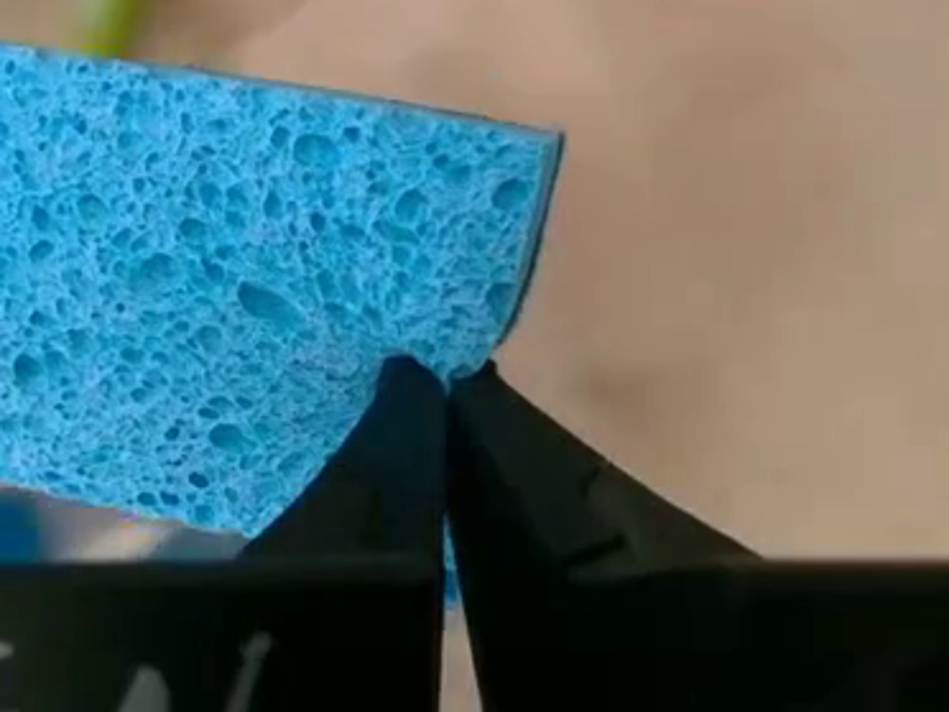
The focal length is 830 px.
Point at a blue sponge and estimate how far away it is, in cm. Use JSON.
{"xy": [136, 256], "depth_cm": 10.8}
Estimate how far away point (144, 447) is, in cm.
11.2
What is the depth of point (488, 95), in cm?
23.0
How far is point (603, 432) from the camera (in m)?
0.233
